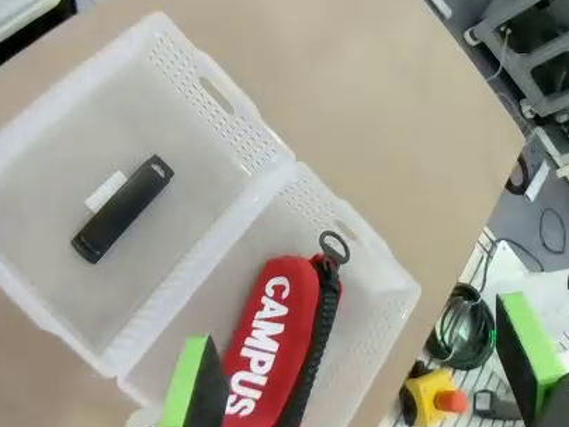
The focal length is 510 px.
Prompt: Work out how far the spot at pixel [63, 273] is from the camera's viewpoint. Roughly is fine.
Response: 18 inches or so.

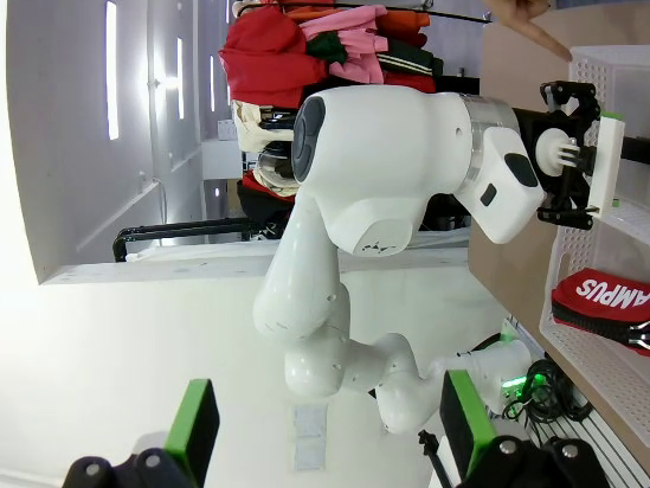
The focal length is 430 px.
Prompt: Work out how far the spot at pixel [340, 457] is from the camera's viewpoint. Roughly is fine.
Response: 93 inches or so.

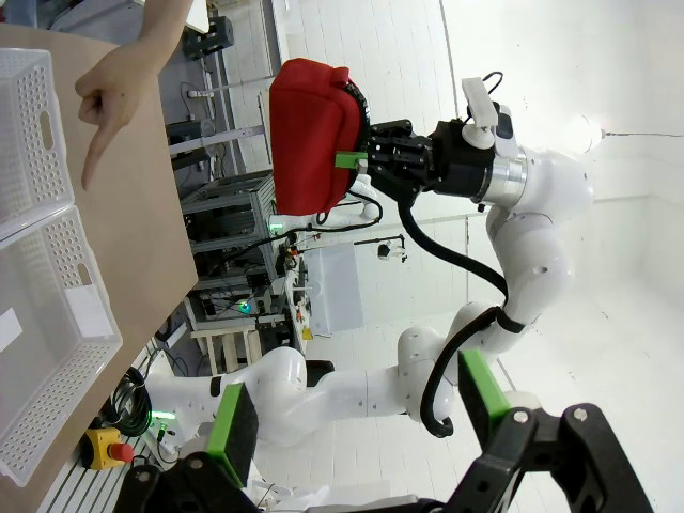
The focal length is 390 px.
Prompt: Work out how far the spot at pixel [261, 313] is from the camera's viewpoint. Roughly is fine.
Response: 110 inches or so.

